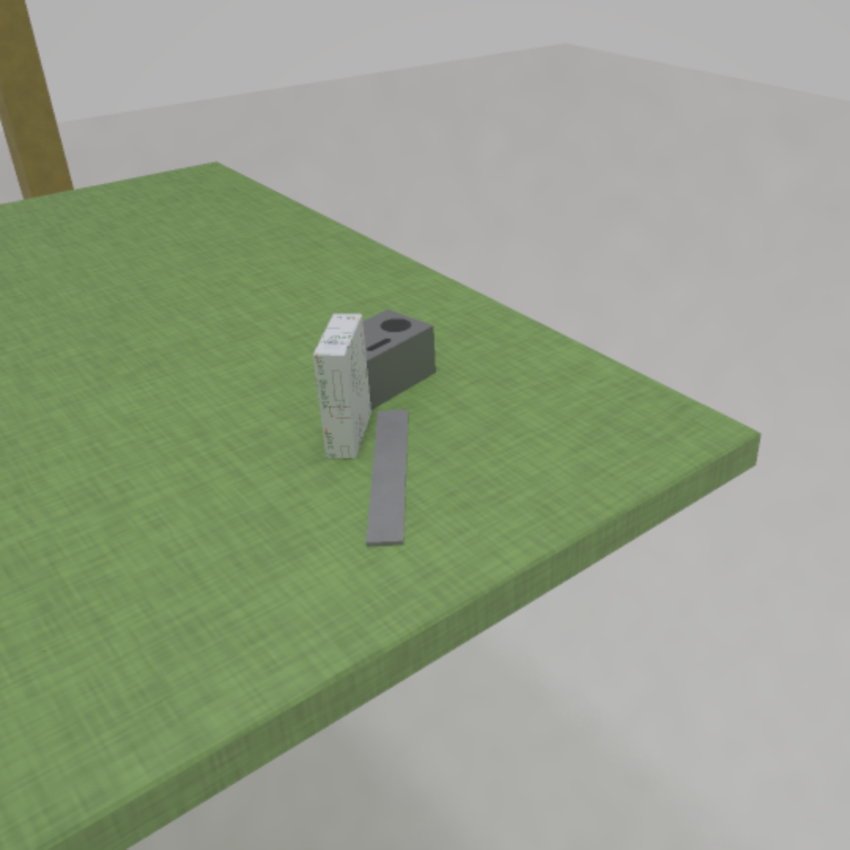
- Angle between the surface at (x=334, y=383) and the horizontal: 90 deg
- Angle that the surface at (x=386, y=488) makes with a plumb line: 90 deg
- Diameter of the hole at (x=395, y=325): 2.3 cm
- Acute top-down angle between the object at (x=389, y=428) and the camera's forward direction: 2 deg
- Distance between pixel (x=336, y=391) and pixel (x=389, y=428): 6.3 cm
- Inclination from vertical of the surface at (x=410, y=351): 0 deg
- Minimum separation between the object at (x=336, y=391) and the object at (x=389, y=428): 0.5 cm
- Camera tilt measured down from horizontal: 32 deg
